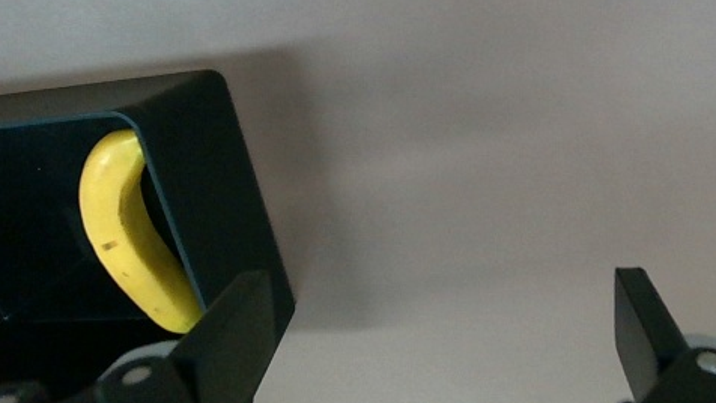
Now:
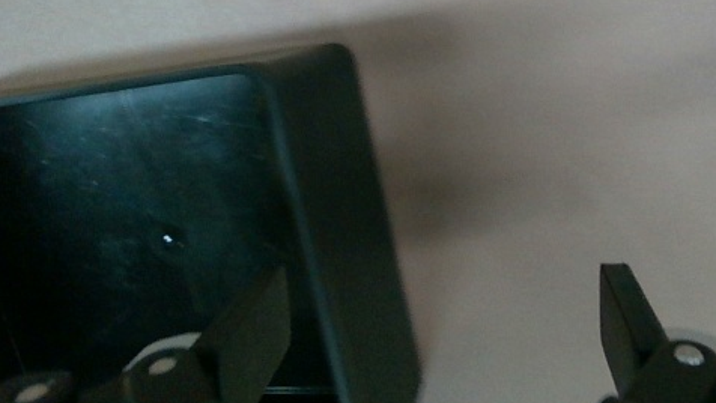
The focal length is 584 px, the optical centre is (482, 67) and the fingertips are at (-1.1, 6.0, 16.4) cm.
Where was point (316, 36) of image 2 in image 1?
[196, 64]
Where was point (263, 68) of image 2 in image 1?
[136, 109]
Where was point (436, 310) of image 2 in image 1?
[305, 227]
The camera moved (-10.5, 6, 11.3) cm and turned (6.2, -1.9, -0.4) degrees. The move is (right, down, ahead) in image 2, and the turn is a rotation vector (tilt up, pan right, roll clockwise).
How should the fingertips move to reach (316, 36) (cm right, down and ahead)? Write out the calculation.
Match in image 1: (196, 64)
Lens distortion: small
Without the rotation = (196, 64) rotated by (-6.2, 1.9, 0.4) degrees = (218, 125)
Disparity in x = 218 - 316 = -98 px
Pixels from centre = 218 - 482 = -264 px
Depth = (focal length * move right - pixels from centre * move ahead) / disparity = (584 * (-10.5) - (-264) * 11.3) / (-98) = (-6132 - (-2983.2)) / (-98) = -3148.8 / (-98) = 32.1 cm
Right of the camera = (x - centre x) * depth / focal length = (316 - 482) * 32.1 / 584 = -9.1 cm
Down from the camera = (y - centre y) * depth / focal length = (36 - 67) * 32.1 / 584 = -1.7 cm
Offset = (right, down, depth) - fingertips = (-9.1, -1.7, 32.1) - (-1.1, 6.0, 16.4) = (-8.0, -7.7, 15.7) cm
If I closed now, would that point be between the fingertips? no
